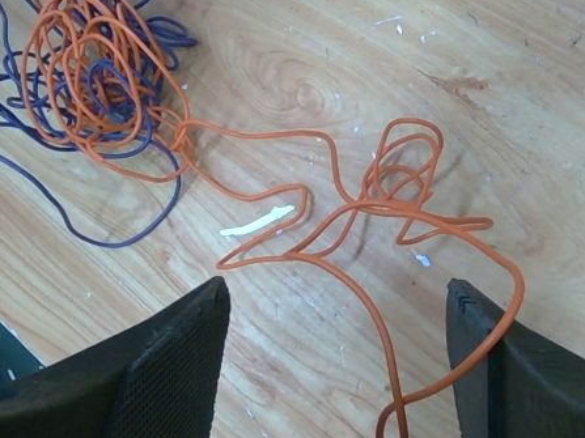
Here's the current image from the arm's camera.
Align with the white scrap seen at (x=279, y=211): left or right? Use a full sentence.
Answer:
With respect to the fingers, the white scrap seen at (x=279, y=211) is located on the left.
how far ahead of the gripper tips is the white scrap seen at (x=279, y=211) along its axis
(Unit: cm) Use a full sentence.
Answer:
The forward distance from the fingertips along the tool axis to the white scrap seen at (x=279, y=211) is 7.4 centimeters.
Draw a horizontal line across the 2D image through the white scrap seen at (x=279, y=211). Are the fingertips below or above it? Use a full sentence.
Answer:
The fingertips appear below the white scrap seen at (x=279, y=211) in the 2D image.
